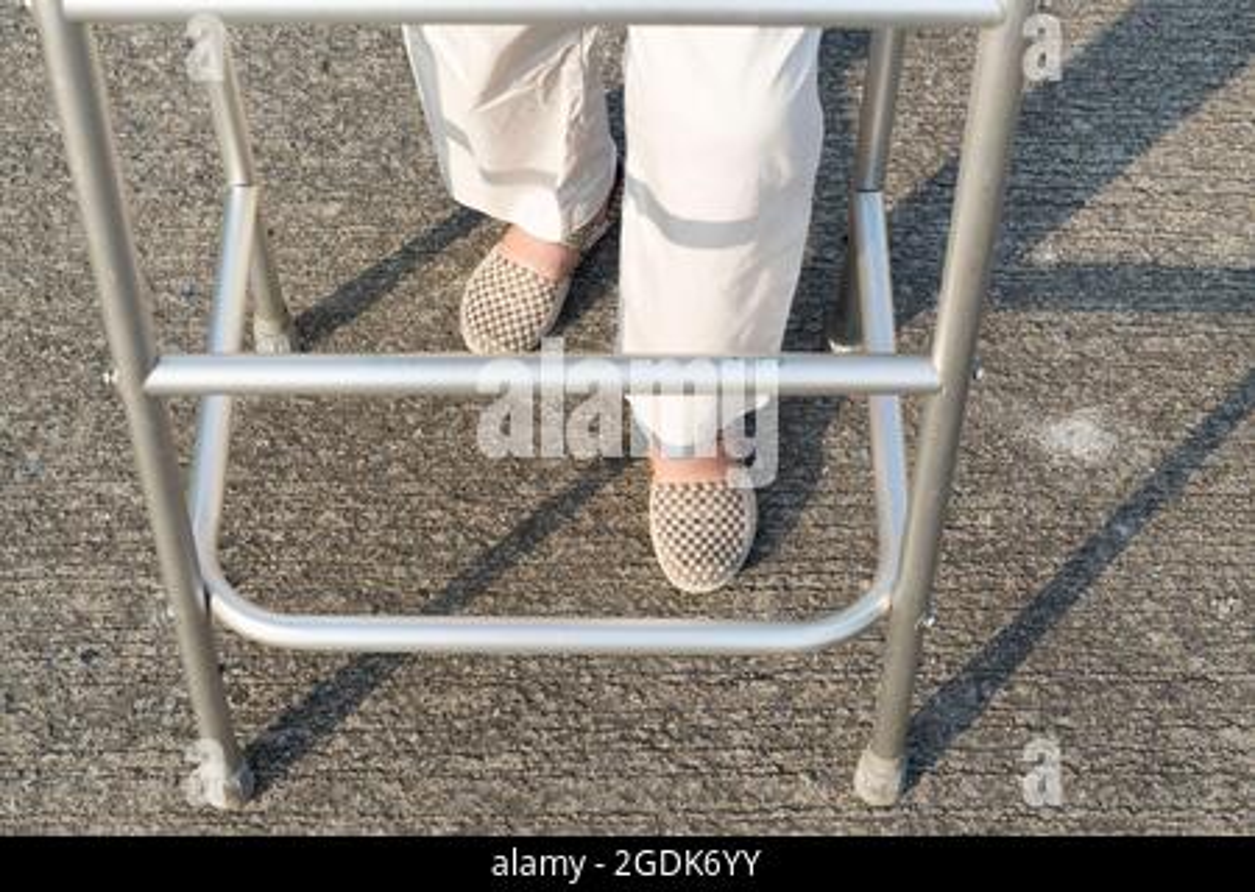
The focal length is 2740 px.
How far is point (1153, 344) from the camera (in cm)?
204.9
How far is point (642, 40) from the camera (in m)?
1.679
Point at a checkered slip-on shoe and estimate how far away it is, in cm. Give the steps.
Location: (522, 294)
Edges: (467, 347), (620, 202)
Size in pixels = √((620 − 467)² + (347 − 202)²) = 211 px
Real size ≈ 15.6 cm
Distance = focal length × real size / size in pixels = 2740 × 15.6 / 211 = 202.6 cm
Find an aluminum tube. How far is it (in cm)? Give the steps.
Location: (531, 377)
Edges: (151, 377), (932, 372)
Size in pixels = √((932 − 151)² + (377 − 372)²) = 781 px
Real size ≈ 44.1 cm
Distance = focal length × real size / size in pixels = 2740 × 44.1 / 781 = 154.7 cm
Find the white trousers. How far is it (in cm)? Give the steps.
Location: (673, 171)
Edges: (416, 26), (796, 282)
Size in pixels = √((796 − 416)² + (282 − 26)²) = 458 px
Real size ≈ 29.4 cm
Distance = focal length × real size / size in pixels = 2740 × 29.4 / 458 = 175.9 cm
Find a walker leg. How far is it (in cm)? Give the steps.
Location: (244, 177)
Edges: (207, 18), (280, 352)
Size in pixels = √((280 − 207)² + (352 − 18)²) = 342 px
Real size ≈ 23.8 cm
Distance = focal length × real size / size in pixels = 2740 × 23.8 / 342 = 190.7 cm
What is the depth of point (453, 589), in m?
1.914
